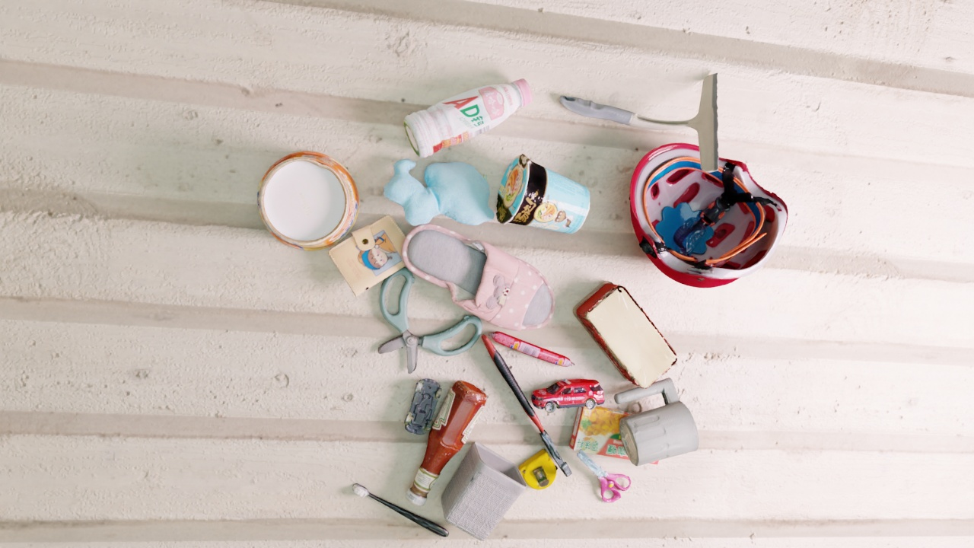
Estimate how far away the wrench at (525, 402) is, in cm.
113.4
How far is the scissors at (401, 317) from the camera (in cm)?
110.2
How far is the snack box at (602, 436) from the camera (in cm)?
117.9
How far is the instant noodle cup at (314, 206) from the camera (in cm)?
100.4
